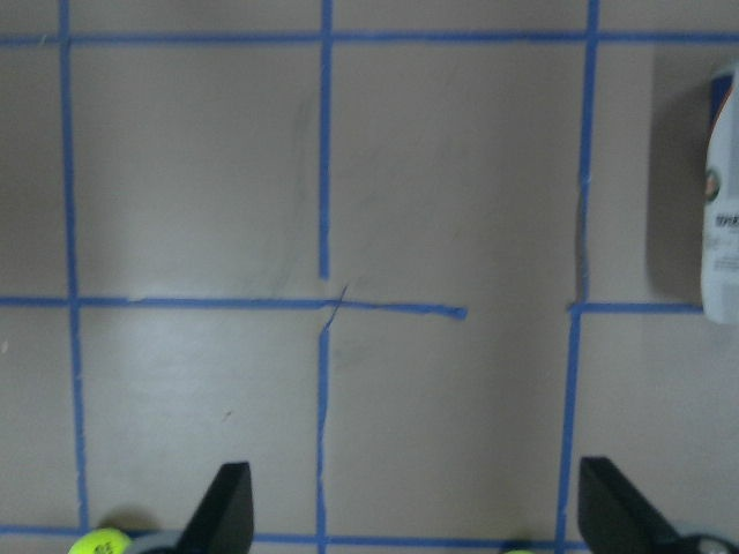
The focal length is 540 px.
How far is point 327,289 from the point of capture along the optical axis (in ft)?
1.67

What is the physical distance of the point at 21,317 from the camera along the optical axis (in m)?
0.52

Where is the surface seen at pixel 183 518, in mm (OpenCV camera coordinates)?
(-189, 241, 538)

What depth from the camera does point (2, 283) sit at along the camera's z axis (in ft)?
1.70

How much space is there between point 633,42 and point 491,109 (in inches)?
5.43

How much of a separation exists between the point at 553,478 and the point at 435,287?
0.22 meters

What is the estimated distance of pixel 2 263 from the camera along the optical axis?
1.692 feet

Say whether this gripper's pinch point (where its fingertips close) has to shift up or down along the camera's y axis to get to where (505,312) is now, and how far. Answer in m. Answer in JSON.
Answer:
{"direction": "up", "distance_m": 0.026}

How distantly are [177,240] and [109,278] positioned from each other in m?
0.08

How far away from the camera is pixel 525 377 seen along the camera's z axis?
1.681 feet

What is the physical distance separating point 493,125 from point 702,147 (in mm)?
191

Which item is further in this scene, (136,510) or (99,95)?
(136,510)

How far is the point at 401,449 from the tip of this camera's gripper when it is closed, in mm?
380

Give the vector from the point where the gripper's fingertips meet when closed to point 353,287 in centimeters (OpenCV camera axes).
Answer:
(-2.8, -4.9, 34.8)

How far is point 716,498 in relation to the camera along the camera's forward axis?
519mm

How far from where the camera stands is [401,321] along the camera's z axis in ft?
1.67

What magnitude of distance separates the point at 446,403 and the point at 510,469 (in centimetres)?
9.2

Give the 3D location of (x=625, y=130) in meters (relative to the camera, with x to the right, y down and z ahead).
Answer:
(0.231, -0.134, 0.486)

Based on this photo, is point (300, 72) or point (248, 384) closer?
point (300, 72)

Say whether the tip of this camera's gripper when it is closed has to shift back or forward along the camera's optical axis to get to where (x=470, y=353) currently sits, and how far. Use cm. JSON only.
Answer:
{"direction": "forward", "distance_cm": 35.1}

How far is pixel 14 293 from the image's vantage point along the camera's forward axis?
51.9cm

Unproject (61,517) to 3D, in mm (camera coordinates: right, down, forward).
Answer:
(-314, 243, 542)

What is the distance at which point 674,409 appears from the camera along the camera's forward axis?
0.51 meters
